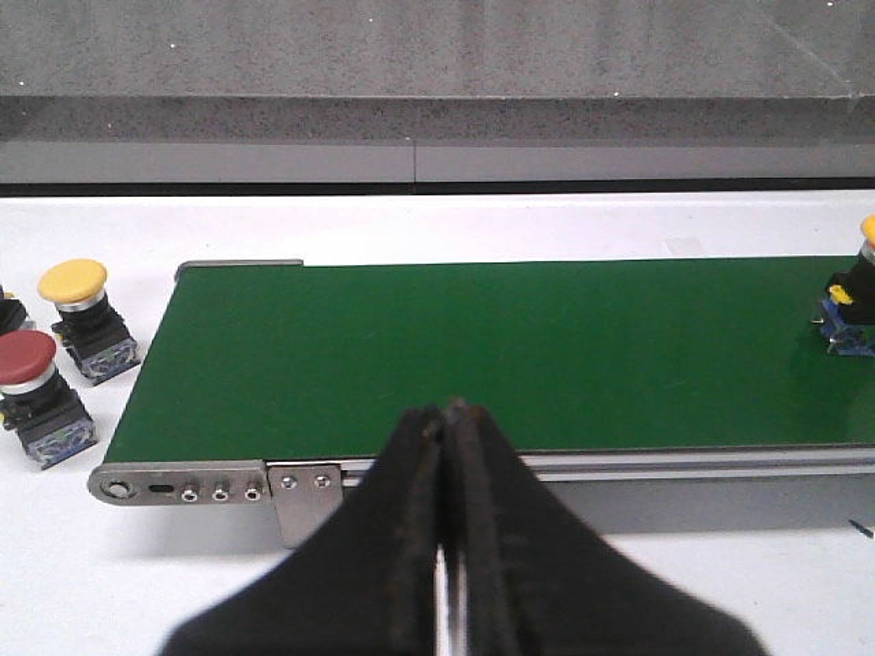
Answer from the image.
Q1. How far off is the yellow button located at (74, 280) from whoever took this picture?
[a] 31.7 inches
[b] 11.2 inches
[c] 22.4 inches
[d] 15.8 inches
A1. d

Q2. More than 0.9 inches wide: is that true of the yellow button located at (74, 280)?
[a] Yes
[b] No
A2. a

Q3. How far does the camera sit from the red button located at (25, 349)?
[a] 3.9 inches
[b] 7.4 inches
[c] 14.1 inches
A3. c

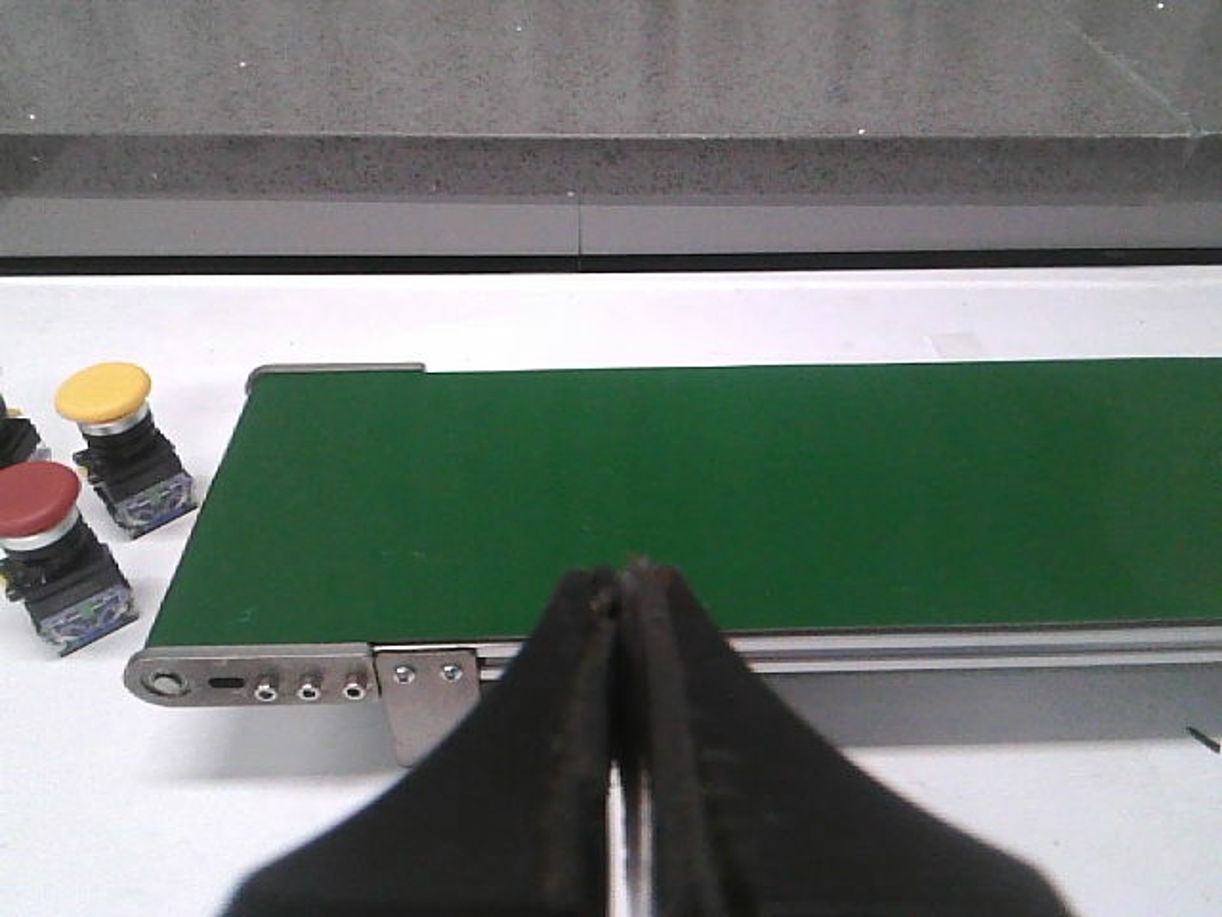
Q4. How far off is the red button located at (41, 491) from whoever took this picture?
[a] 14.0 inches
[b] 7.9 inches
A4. a

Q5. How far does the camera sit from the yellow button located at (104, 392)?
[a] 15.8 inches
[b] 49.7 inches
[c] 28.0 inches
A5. a

